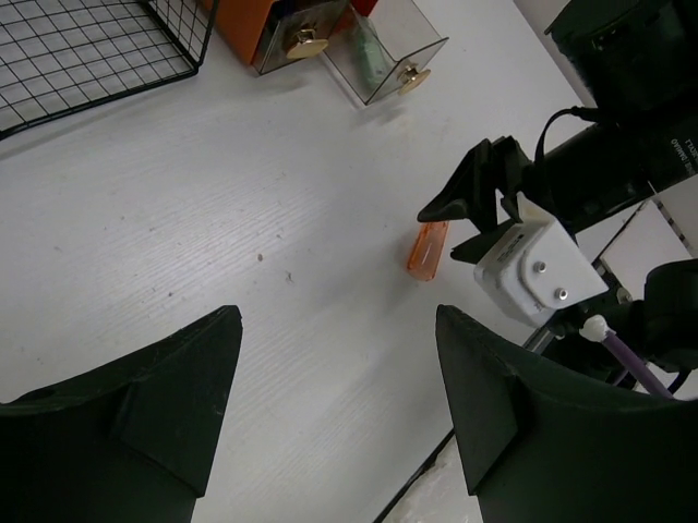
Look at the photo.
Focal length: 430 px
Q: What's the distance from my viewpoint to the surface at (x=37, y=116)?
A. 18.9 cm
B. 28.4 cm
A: B
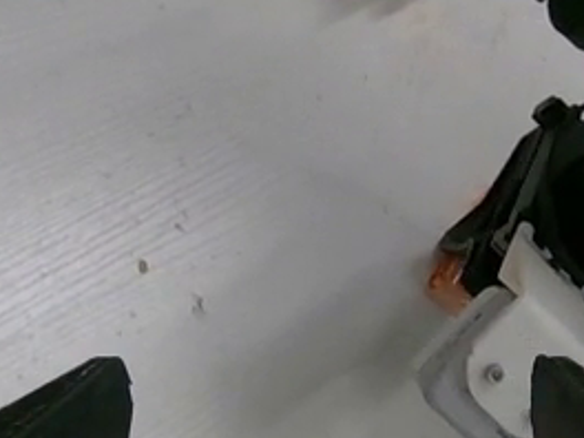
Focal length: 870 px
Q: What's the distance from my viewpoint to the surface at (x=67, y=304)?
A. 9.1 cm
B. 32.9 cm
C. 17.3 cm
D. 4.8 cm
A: B
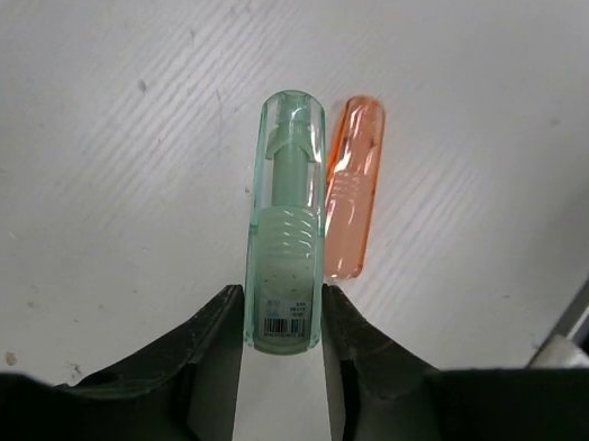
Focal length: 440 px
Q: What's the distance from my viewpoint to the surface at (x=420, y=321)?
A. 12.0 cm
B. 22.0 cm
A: B
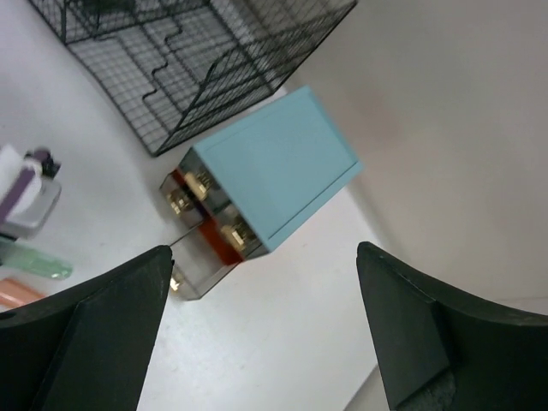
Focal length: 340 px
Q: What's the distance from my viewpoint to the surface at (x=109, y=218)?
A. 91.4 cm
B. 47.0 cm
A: B
